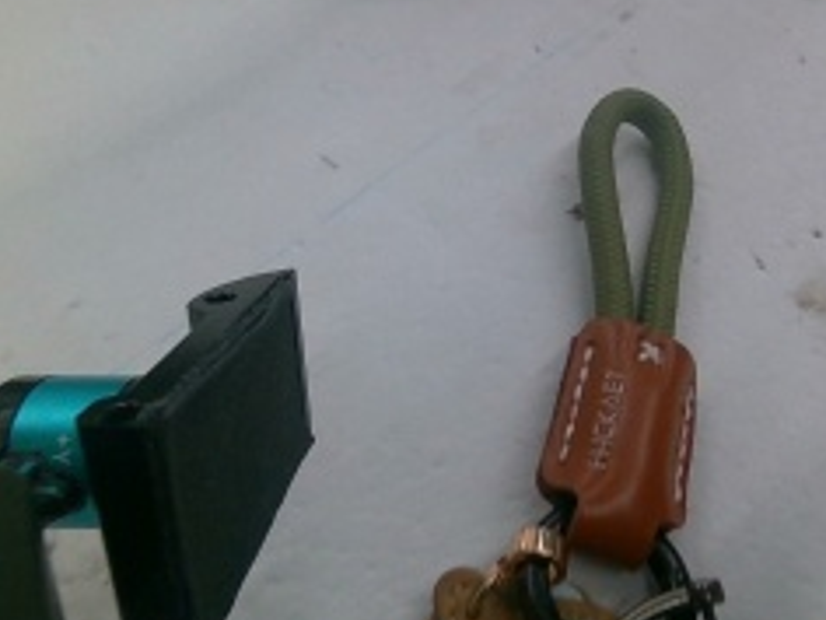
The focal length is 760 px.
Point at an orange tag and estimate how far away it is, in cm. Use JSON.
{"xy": [621, 439], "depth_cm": 12.1}
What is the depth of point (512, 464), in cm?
13.0
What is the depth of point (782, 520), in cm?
12.7
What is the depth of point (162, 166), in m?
0.166
